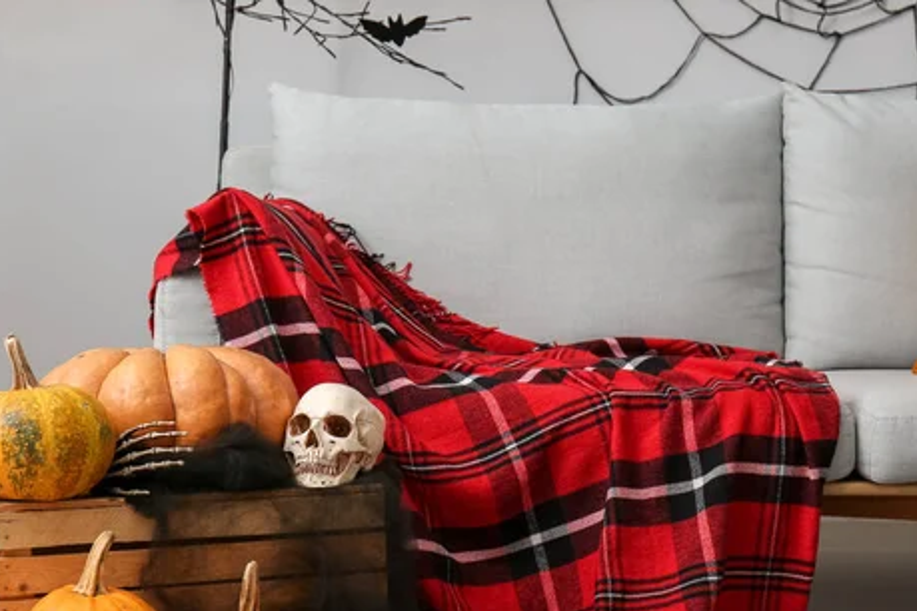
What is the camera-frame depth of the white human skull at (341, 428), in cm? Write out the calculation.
Opposite edges: (333, 382), (333, 487)
Real span across the view ≈ 14.0 cm
Span in the image = 487 - 382 = 105 px
Focal length ≈ 1660 px
Depth = focal length × real span / span in the image = 1660 × 14.0 / 105 = 221.3 cm
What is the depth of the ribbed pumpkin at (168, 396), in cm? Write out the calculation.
Opposite edges: (43, 383), (294, 383)
Real span across the view ≈ 33.2 cm
Span in the image = 294 - 43 = 251 px
Depth = focal length × real span / span in the image = 1660 × 33.2 / 251 = 219.6 cm
